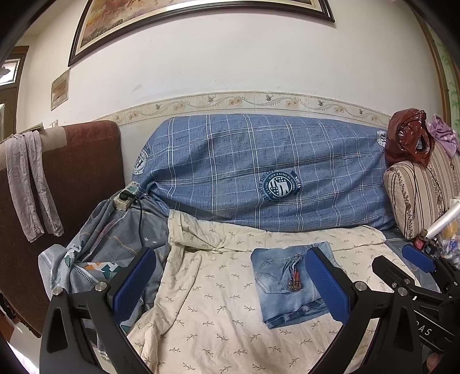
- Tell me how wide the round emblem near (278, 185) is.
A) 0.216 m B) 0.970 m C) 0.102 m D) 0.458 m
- C)
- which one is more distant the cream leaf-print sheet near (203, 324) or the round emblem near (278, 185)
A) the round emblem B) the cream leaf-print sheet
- A)
